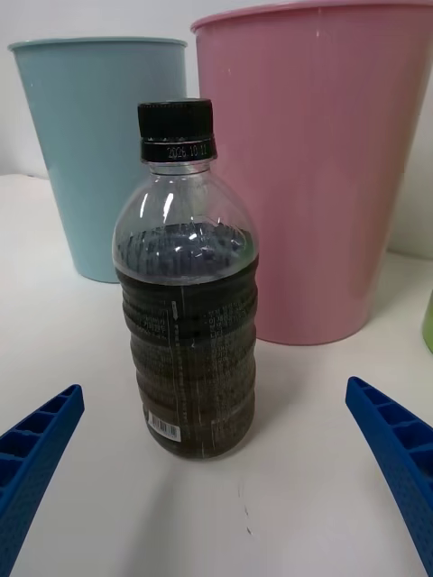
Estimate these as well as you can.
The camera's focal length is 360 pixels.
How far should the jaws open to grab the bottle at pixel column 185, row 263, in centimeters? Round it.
Looks like 6 centimeters.
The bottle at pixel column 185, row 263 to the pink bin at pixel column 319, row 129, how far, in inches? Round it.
Roughly 5 inches.
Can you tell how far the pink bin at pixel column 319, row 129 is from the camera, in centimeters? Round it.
20 centimeters.
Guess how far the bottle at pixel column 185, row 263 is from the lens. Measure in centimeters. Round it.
That's 14 centimeters.
